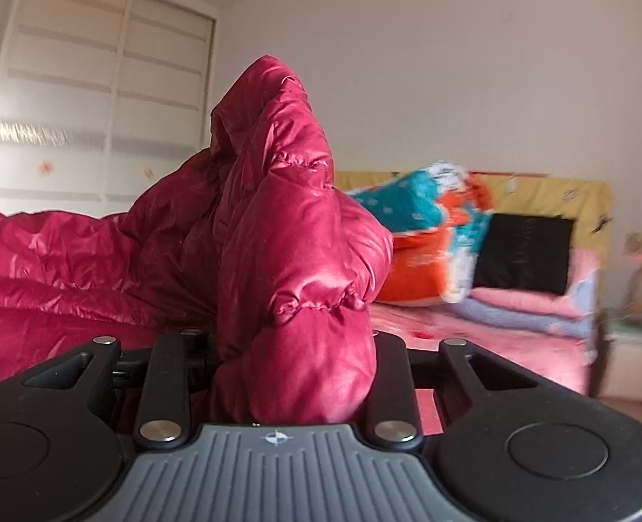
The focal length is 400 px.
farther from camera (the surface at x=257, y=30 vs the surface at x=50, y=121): the surface at x=257, y=30
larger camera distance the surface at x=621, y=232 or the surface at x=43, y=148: the surface at x=43, y=148
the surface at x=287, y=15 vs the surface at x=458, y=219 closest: the surface at x=458, y=219
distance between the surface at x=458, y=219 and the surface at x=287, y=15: 6.1 ft
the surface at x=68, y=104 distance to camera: 6.3 ft
